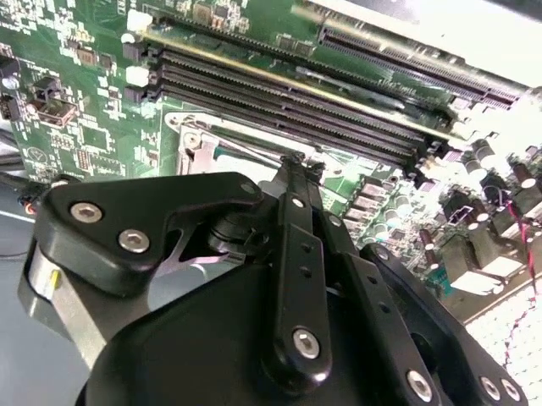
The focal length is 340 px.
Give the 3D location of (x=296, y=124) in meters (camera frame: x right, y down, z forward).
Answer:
(0.014, -0.038, 0.169)

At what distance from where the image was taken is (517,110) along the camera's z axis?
154mm

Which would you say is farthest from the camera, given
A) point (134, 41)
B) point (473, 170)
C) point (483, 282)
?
point (483, 282)

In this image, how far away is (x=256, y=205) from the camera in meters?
0.112

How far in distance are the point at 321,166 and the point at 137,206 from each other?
0.120 m

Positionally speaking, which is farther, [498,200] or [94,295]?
[498,200]

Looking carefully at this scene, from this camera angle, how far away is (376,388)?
0.067 metres

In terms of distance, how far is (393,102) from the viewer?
0.140 meters

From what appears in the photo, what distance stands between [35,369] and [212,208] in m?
0.184

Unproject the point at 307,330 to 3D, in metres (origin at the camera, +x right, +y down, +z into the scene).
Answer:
(0.007, 0.025, 0.065)

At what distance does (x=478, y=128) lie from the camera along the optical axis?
0.163 meters

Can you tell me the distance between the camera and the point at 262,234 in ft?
0.368

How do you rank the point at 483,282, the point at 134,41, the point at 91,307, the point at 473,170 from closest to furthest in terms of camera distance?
the point at 91,307 < the point at 134,41 < the point at 473,170 < the point at 483,282

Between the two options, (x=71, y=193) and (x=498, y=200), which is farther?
(x=498, y=200)

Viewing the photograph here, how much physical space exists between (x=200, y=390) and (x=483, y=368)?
0.230ft

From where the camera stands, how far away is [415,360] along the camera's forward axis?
0.070 meters

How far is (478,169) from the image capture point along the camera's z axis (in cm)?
16.8

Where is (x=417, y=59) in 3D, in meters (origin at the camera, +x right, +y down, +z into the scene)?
(0.061, -0.058, 0.137)

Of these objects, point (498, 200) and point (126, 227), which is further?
point (498, 200)

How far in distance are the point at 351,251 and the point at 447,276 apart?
0.134 m

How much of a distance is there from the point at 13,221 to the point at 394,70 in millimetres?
271

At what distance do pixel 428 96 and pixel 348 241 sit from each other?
0.086 m

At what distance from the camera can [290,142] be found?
0.588 feet
